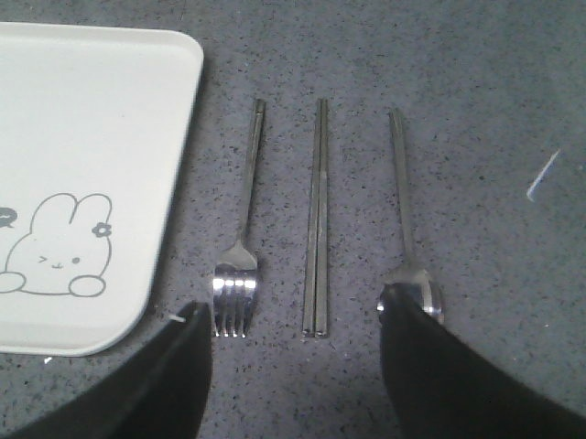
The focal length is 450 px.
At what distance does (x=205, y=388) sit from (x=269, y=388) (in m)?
0.14

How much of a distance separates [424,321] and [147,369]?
2.23 inches

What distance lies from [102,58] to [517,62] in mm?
347

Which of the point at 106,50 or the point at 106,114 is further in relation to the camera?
the point at 106,50

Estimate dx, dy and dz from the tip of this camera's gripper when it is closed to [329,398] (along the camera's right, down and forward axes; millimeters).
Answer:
(17, 65, 116)

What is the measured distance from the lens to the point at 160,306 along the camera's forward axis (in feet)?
0.84

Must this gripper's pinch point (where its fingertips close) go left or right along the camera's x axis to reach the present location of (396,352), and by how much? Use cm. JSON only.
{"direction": "right", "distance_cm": 2.1}

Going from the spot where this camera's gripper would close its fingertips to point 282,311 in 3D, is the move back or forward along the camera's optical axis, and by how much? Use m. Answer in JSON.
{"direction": "forward", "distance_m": 0.141}

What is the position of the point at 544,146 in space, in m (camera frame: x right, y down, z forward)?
(0.185, -0.045, 0.331)

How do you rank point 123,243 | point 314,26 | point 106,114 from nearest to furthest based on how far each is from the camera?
point 123,243, point 106,114, point 314,26

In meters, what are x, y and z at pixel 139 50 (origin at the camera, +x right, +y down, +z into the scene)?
(-0.125, -0.132, 0.378)

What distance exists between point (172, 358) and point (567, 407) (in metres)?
0.23

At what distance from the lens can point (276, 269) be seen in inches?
10.71

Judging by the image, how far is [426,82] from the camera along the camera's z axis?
1.208 feet

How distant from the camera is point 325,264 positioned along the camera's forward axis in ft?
0.90

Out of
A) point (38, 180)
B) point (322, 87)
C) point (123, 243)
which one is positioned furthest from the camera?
point (322, 87)

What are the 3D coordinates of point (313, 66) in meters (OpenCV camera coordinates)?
(0.020, -0.119, 0.377)

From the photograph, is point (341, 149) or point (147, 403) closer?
point (147, 403)

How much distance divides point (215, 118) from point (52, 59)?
150 mm

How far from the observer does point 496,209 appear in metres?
0.30

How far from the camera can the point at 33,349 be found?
0.23 metres

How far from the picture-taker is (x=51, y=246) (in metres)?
0.28

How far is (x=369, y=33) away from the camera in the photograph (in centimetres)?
40.4

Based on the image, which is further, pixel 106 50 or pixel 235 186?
pixel 106 50

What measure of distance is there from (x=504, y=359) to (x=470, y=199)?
10.5 centimetres

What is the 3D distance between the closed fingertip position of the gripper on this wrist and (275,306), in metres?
0.14

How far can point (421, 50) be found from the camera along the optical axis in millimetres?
391
